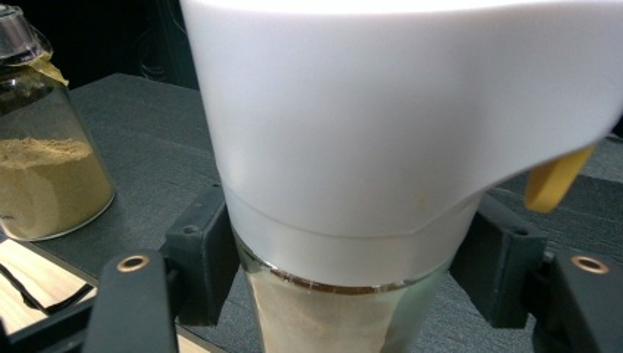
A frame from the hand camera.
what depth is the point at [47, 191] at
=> The point at [47, 191] sits about 15.8 cm away.
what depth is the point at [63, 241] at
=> The point at [63, 241] sits about 16.9 cm away.
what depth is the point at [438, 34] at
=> The point at [438, 34] sits about 3.7 cm away.
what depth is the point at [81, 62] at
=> The point at [81, 62] sits about 128.1 cm away.
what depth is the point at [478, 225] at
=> The point at [478, 225] sits about 7.9 cm away.
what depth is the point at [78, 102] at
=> The point at [78, 102] sits about 30.6 cm away.
